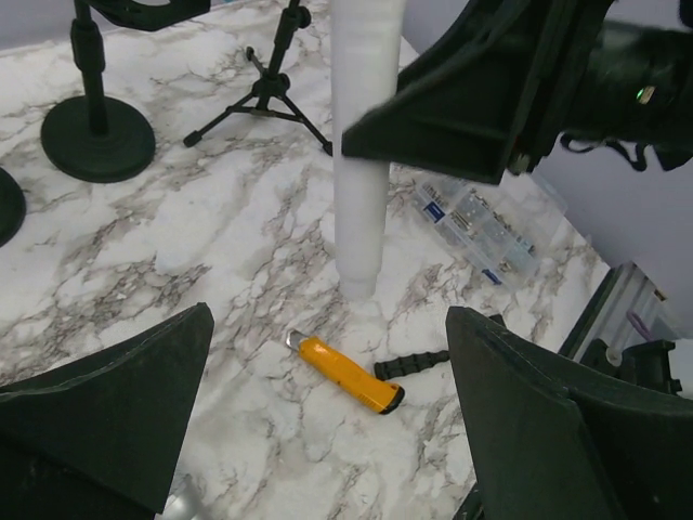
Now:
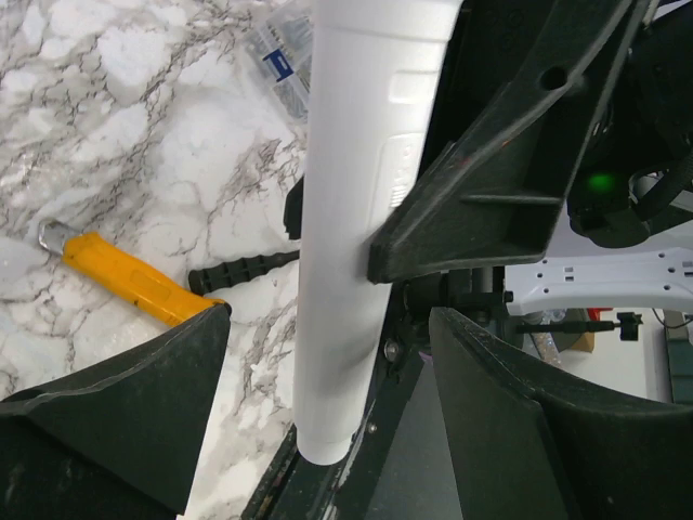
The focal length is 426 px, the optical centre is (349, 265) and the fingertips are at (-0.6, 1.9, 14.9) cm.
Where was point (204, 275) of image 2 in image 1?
[384, 366]
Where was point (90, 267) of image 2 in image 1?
[312, 358]
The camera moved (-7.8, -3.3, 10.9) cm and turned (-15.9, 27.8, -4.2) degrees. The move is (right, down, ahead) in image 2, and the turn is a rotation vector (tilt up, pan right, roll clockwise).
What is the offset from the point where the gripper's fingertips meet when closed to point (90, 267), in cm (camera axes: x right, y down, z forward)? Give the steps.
Match in image 1: (312, 358)
Lens distortion: small
Corrected for the turn = (312, 358) rotated by (15.9, -27.8, 4.2) degrees = (74, 230)
Parallax in y = 230 - 267 = -37 px
Pixels from centre = 230 - 265 = -35 px
Depth = (focal length × move down - pixels from centre × move ahead) / parallax = (426 × (-3.3) - (-35) × 10.9) / (-37) = (-1405.8 - (-381.5)) / (-37) = -1024.3 / (-37) = 27.7 cm
Right of the camera ≈ -17.0 cm
Down from the camera ≈ 0.1 cm
Offset = (right, down, depth) - fingertips = (-17.0, 0.1, 27.7) - (-0.6, 1.9, 14.9) = (-16.4, -1.8, 12.8) cm
Between the fingers? no
